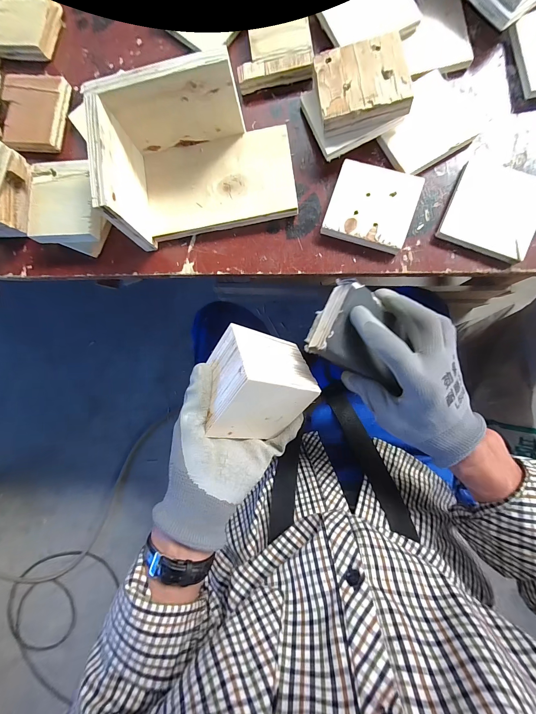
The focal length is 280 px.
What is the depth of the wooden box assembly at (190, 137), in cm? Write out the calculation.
Edges: (90, 177), (287, 128)
Real span: about 21.5 cm
Apparent span = sqrt((287 - 90)^2 + (177 - 128)^2) = 203 px
Depth = focal length * real span / apparent span = 280 * 21.5 / 203 = 29.7 cm
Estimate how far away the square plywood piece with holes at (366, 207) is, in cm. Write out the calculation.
Edges: (332, 194), (413, 217)
Real span: about 9.5 cm
Apparent span = sqrt((413 - 332)^2 + (217 - 194)^2) = 84 px
Depth = focal length * real span / apparent span = 280 * 9.5 / 84 = 31.7 cm
